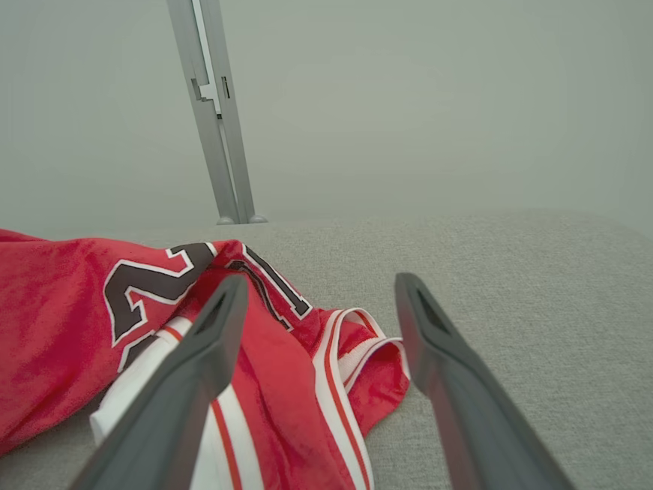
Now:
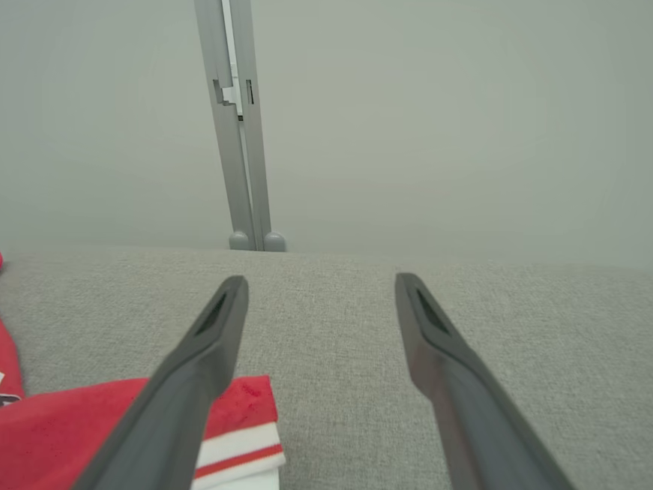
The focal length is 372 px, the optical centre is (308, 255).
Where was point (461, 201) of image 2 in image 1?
[420, 171]
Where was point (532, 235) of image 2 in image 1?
[484, 197]
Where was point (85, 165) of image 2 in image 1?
[73, 167]
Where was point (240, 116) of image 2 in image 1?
[218, 115]
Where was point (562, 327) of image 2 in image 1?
[497, 248]
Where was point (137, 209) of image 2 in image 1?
[127, 205]
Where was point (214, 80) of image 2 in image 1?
[192, 79]
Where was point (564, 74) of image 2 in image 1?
[496, 54]
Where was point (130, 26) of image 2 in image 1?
[110, 35]
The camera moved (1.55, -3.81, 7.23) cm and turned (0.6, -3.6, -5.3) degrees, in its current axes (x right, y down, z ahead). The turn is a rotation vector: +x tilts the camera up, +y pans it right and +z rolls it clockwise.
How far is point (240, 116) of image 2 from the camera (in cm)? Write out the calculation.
Same point in image 1: (218, 115)
Lens distortion: small
With the camera's turn undone = (218, 115) rotated by (-0.6, 3.6, 5.3) degrees = (256, 115)
Disparity in x = 256 - 240 = 16 px
Pixels from centre = 256 - 308 = -52 px
Depth = (focal length * move right - pixels from centre * move ahead) / disparity = (372 * 1.55 - (-52) * 7.23) / 16 = (576.6 - (-375.96)) / 16 = 952.56 / 16 = 59.5 cm
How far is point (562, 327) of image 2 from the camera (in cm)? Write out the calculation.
Same point in image 1: (497, 248)
Lens distortion: small
With the camera's turn undone = (497, 248) rotated by (-0.6, 3.6, 5.3) degrees = (527, 271)
Disparity in y = 271 - 327 = -56 px
Pixels from centre = 271 - 255 = 16 px
Depth = (focal length * move down - pixels from centre * move ahead) / disparity = (372 * (-3.81) - 16 * 7.23) / (-56) = (-1417.32 - 115.68) / (-56) = -1533 / (-56) = 27.4 cm
